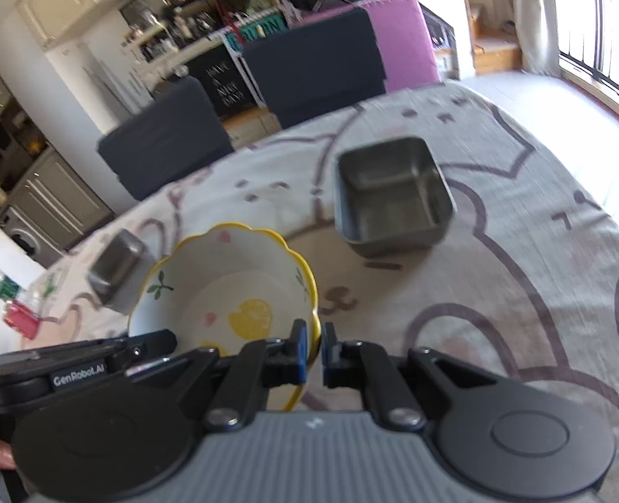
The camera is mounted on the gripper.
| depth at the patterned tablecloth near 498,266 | 24 cm |
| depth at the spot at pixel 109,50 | 156 cm |
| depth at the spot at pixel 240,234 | 19 cm |
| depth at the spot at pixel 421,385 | 7 cm |
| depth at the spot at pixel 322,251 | 32 cm |
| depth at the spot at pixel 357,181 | 34 cm |
